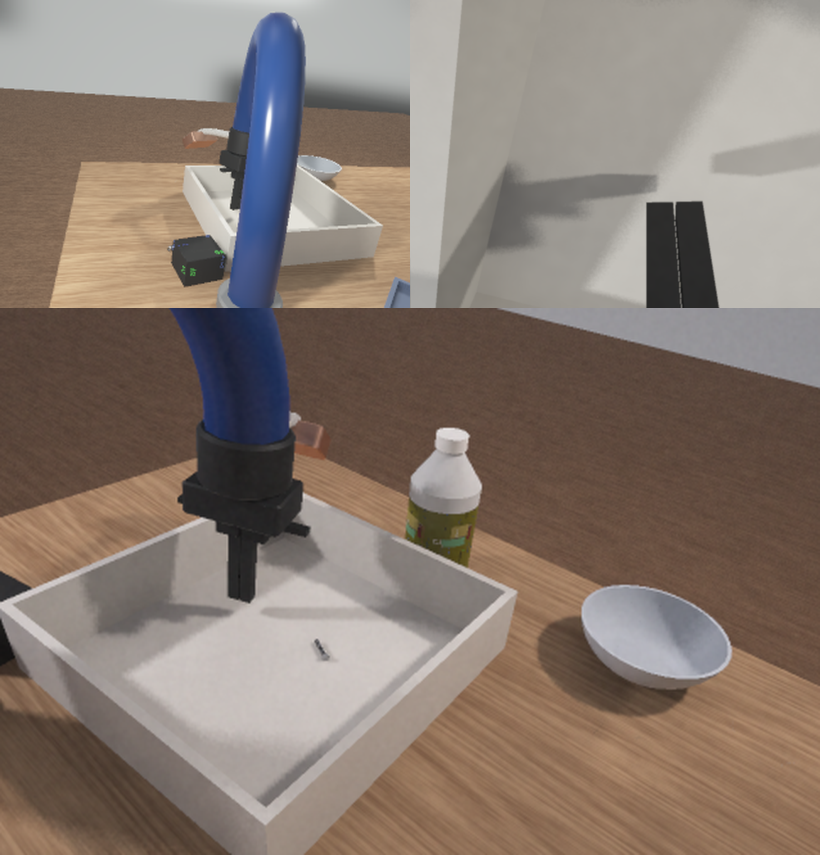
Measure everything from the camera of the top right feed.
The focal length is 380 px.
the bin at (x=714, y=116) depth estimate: 0.140 m.
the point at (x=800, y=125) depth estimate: 0.137 m.
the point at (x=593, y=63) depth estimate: 0.132 m.
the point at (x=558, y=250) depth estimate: 0.217 m.
